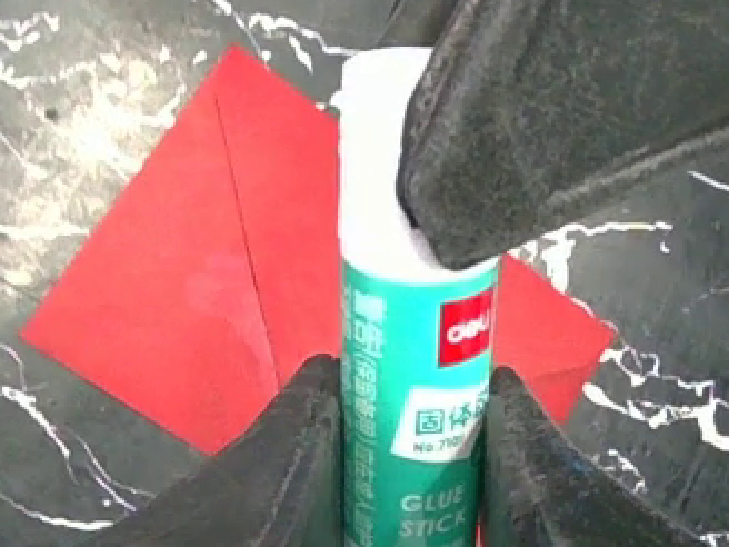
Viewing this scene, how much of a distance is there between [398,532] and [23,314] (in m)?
0.193

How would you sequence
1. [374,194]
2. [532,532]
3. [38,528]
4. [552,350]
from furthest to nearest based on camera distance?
[552,350] → [38,528] → [374,194] → [532,532]

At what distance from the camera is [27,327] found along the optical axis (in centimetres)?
28.9

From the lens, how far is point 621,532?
0.080 meters

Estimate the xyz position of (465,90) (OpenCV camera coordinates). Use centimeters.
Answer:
(1.0, -1.8, 9.4)

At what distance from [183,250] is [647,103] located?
222 millimetres

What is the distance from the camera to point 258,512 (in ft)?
0.288

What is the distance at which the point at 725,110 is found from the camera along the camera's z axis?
92 mm

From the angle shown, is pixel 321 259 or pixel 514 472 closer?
pixel 514 472

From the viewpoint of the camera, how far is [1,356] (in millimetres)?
288

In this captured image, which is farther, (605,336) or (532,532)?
(605,336)

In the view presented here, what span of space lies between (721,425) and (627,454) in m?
0.041

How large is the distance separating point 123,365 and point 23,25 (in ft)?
0.345

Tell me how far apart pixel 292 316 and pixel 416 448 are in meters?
0.187

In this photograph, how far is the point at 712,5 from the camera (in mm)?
88

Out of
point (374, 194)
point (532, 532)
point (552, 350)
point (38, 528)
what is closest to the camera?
point (532, 532)

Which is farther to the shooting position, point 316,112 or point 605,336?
point 605,336

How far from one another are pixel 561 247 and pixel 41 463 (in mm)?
182

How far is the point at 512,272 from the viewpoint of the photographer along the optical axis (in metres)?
0.326

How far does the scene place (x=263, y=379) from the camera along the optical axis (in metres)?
0.304

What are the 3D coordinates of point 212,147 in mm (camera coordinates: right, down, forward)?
(-46, -39, 301)

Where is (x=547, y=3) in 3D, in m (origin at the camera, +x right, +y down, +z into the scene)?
(0.017, -0.025, 0.089)

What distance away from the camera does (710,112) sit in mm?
93
